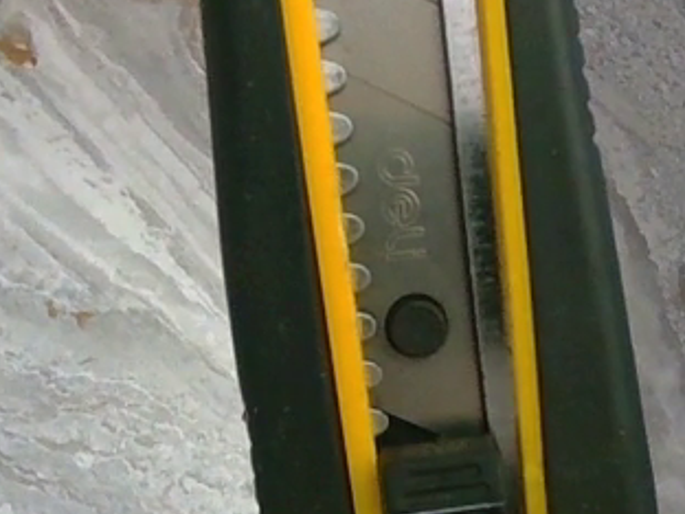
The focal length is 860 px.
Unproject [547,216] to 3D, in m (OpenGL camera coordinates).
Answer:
(0.017, 0.003, -0.070)

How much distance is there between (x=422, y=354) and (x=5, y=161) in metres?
0.179

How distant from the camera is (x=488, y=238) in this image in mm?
78

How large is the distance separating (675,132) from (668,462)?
4.35 inches

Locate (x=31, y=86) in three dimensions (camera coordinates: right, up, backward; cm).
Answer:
(-7.7, 4.2, -23.0)

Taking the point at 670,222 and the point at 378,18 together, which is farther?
the point at 670,222

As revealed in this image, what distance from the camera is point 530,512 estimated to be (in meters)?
0.070

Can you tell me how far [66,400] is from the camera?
23.5 cm

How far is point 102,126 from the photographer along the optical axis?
9.21 inches

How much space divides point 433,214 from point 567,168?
14mm

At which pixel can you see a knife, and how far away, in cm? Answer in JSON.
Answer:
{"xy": [398, 249], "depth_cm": 8.0}

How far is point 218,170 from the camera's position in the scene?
7.5cm

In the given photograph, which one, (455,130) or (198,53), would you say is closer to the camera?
(455,130)

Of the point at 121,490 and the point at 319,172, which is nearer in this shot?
the point at 319,172

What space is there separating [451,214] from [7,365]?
183mm

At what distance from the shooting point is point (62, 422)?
0.772 feet

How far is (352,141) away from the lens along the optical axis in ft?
0.260

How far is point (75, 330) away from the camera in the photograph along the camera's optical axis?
23.5 cm
